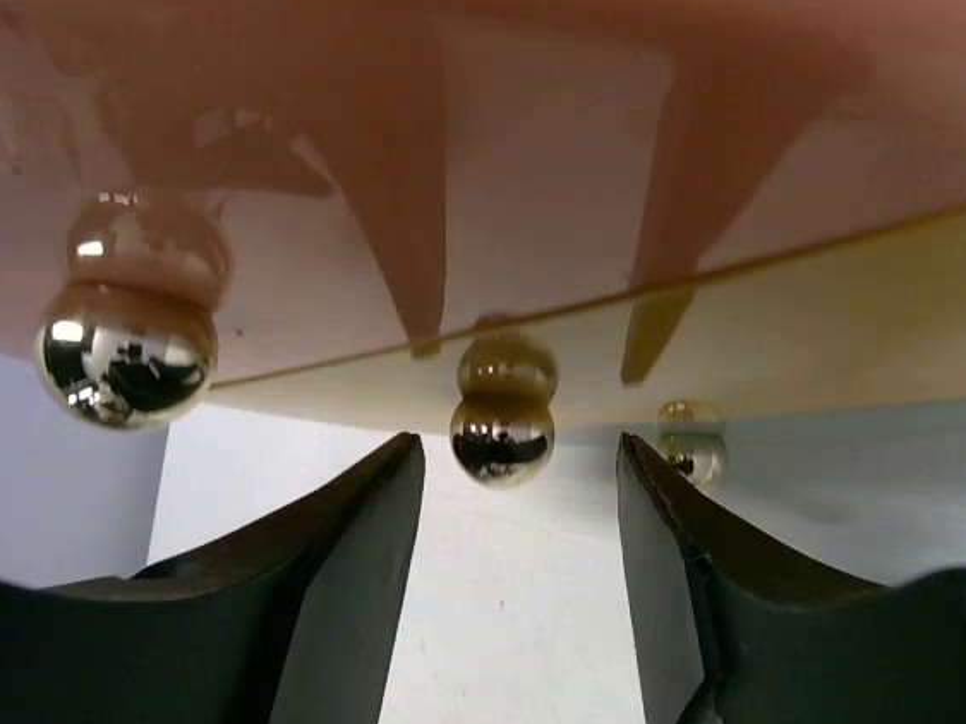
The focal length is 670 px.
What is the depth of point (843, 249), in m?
0.08
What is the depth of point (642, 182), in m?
0.07
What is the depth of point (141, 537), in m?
0.77
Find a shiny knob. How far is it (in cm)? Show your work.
Location: (126, 357)
Endpoints: (111, 428), (136, 293)
Size in pixels = √((136 - 111)² + (428 - 293)²) = 137 px
True size ≈ 2.0 cm
Distance = focal length × true size / size in pixels = 670 × 2.0 / 137 = 9.8 cm
